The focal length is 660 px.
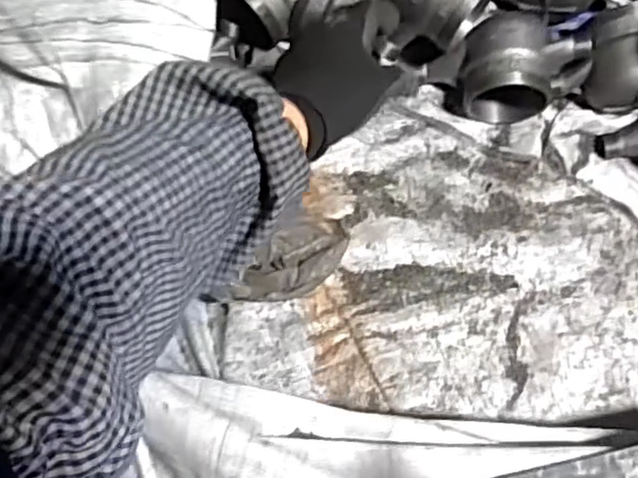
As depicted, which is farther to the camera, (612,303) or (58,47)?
(612,303)

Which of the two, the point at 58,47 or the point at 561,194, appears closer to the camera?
the point at 58,47

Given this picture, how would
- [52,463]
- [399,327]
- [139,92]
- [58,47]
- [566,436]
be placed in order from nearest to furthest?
[52,463] < [139,92] < [58,47] < [566,436] < [399,327]

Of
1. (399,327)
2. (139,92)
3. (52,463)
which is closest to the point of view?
(52,463)

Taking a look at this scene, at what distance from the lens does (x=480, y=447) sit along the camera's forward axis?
470 mm

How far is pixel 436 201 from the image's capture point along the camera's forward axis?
66.5cm

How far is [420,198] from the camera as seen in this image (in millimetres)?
665

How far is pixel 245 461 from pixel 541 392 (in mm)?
315

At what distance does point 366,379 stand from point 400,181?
201 mm

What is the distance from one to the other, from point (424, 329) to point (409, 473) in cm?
18.9

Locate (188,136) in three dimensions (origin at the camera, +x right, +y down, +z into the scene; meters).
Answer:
(-0.068, -0.052, 0.344)

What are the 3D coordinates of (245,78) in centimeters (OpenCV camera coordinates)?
(-4.0, -8.5, 36.0)

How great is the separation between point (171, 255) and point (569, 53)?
0.453 m

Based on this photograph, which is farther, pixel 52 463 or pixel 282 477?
pixel 282 477

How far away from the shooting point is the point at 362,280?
2.113 ft

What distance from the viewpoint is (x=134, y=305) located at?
0.291 m

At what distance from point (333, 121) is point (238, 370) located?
28.9cm

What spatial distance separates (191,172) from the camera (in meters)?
0.332

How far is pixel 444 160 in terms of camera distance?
673 mm

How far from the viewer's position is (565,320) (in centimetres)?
63.6

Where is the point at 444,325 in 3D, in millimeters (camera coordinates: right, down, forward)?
(120, 84, 634)

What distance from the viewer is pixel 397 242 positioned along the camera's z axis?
0.648 metres

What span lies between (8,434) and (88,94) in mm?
320
